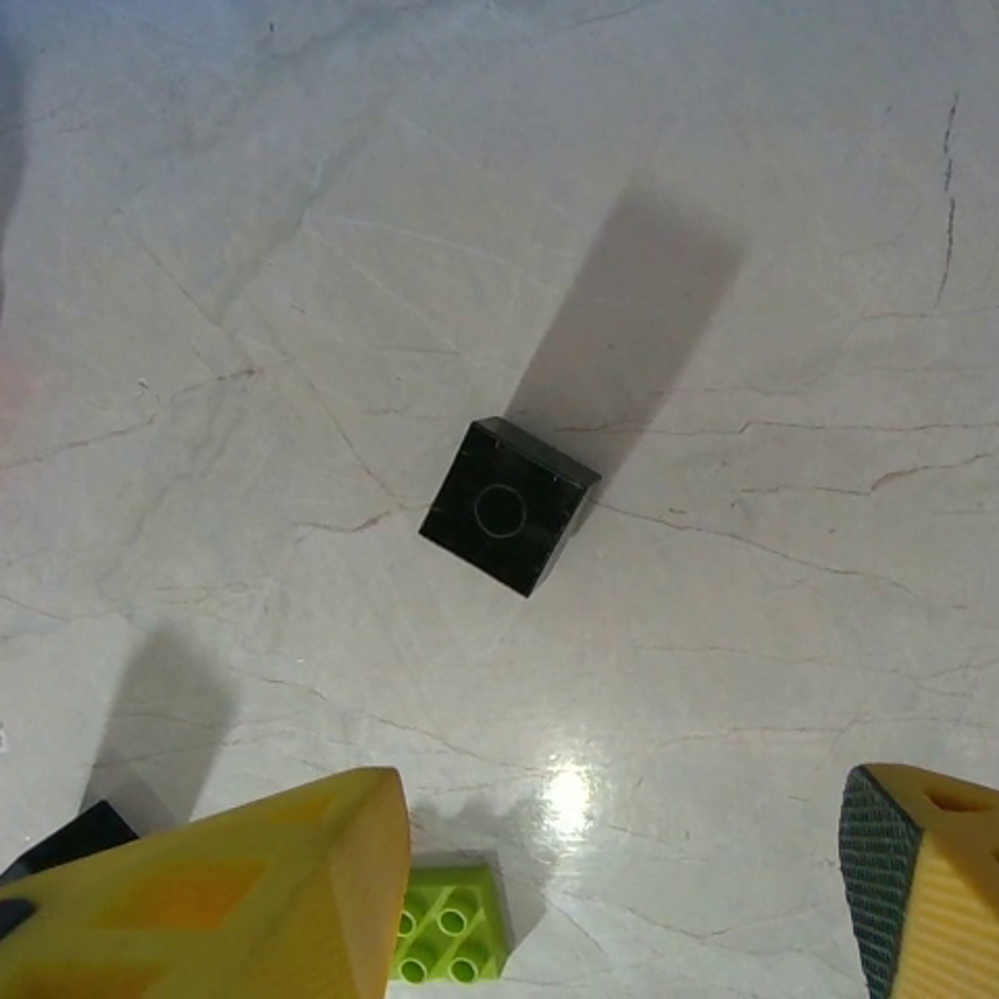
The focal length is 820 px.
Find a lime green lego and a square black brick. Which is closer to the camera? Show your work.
Lime green lego: pixel (452, 931), depth ≈ 23.2 cm
Square black brick: pixel (508, 500), depth ≈ 19.6 cm
Depths: 19.6 < 23.2
Closer to the camera: square black brick
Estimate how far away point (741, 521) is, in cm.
20.9
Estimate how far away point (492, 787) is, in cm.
23.7
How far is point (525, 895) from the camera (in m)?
0.242
